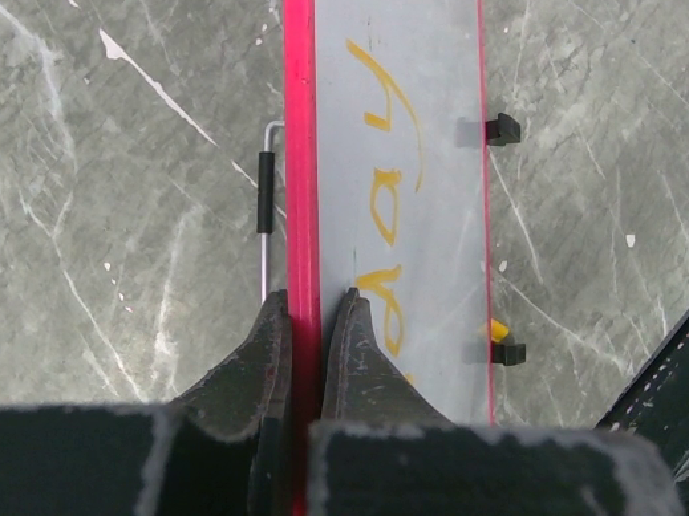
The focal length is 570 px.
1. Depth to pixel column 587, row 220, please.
420 mm
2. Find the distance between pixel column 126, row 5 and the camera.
355 mm
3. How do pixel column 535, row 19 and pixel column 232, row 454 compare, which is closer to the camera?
Pixel column 232, row 454
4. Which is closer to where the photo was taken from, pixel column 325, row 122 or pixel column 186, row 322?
Pixel column 325, row 122
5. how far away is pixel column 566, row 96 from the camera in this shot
419 mm
